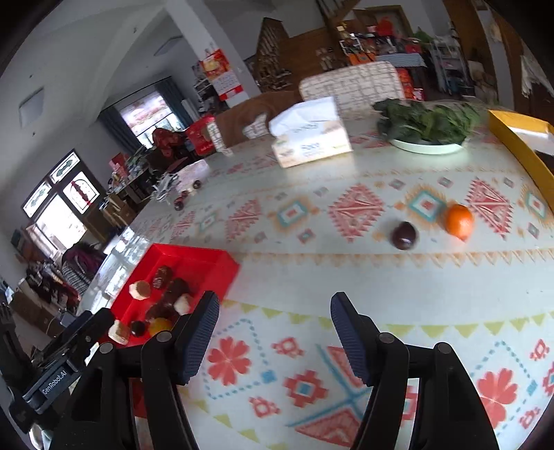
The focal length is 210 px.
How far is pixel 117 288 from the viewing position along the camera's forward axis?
420mm

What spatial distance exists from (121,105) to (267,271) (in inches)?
268.26

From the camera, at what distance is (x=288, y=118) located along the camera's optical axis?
1.168ft

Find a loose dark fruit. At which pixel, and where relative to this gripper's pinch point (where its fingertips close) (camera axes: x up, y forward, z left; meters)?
[403,235], offset (0.039, 0.041, -0.119)

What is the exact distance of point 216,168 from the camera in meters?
0.643

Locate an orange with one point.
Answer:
(459,217)

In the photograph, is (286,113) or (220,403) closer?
(220,403)

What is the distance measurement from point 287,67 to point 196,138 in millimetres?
2183

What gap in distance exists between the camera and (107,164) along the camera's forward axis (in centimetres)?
391.0

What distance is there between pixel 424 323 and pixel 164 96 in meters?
7.650

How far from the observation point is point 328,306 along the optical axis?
0.183 m

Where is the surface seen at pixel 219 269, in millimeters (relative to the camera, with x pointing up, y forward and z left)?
(-35, 240, 63)

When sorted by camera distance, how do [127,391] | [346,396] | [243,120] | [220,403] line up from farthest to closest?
1. [243,120]
2. [220,403]
3. [346,396]
4. [127,391]

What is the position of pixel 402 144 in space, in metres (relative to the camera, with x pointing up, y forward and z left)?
(0.153, 0.272, -0.207)

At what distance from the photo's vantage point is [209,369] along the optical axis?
18.6 centimetres

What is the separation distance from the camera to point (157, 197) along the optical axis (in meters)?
0.758

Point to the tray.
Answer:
(211, 263)

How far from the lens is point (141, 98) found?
439.2 cm

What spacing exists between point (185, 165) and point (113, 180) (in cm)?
200.5

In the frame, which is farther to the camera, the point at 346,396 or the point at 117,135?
the point at 117,135
